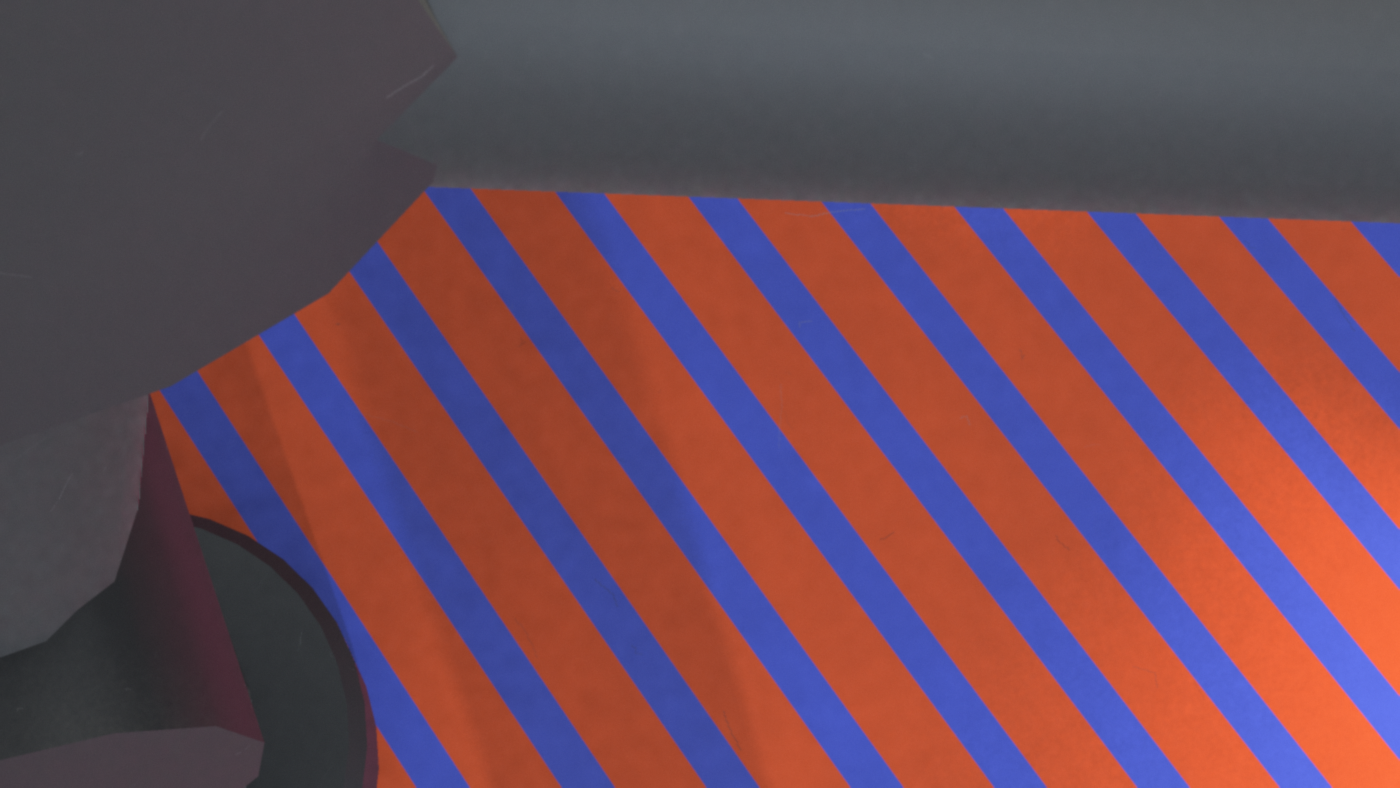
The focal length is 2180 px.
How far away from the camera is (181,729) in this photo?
0.358m

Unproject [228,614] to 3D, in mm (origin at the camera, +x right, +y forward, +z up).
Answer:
(-118, 547, -55)

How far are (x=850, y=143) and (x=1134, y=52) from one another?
1.13 inches

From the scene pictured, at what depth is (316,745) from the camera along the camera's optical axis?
1.757 ft

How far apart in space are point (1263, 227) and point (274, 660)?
0.306 m

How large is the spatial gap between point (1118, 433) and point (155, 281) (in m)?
0.428

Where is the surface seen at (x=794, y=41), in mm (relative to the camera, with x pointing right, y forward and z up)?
(9, 204, 33)

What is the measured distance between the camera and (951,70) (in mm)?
209

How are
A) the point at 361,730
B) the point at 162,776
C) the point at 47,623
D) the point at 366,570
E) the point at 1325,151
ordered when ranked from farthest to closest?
the point at 366,570
the point at 361,730
the point at 162,776
the point at 47,623
the point at 1325,151

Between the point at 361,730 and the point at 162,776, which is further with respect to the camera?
the point at 361,730

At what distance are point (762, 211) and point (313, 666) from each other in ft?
0.616

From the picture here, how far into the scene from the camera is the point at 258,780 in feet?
1.745

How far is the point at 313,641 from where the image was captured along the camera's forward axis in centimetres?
54.5

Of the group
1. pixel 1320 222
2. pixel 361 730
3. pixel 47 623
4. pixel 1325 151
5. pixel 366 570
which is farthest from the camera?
pixel 1320 222

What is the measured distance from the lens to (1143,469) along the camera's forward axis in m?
0.605

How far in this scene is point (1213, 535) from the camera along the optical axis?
59.9cm

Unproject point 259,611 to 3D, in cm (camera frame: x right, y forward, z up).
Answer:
(-11.0, 54.7, -5.4)

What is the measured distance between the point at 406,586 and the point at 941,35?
1.325 ft

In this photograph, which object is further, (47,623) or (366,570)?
(366,570)

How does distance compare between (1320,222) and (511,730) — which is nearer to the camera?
(511,730)

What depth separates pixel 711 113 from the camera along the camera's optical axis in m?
0.211

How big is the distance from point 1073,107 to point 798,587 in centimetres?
38.3

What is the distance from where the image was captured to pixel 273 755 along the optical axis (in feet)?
1.753
